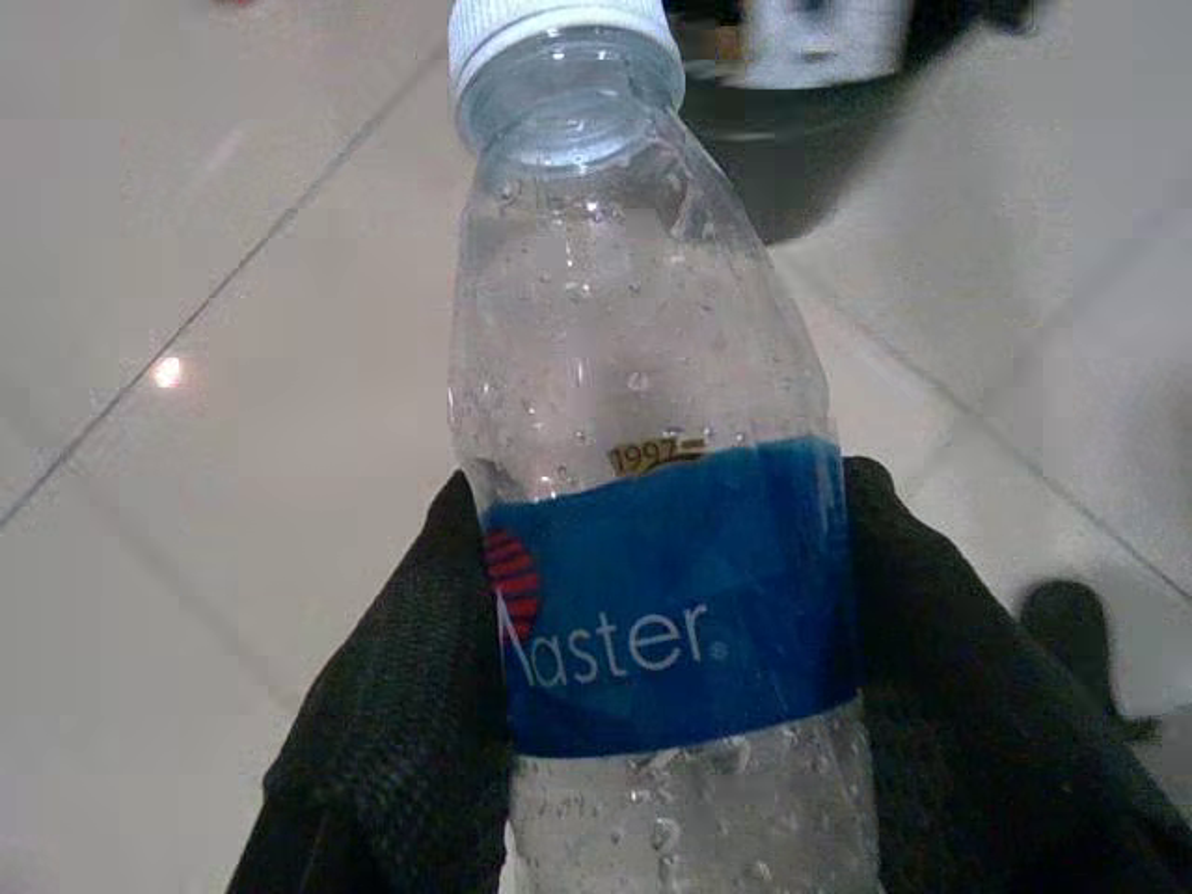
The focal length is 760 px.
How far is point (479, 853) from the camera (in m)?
0.069
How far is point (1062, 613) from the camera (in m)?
0.561
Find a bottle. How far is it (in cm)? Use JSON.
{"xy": [647, 451], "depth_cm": 7.4}
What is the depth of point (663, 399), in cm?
7.7
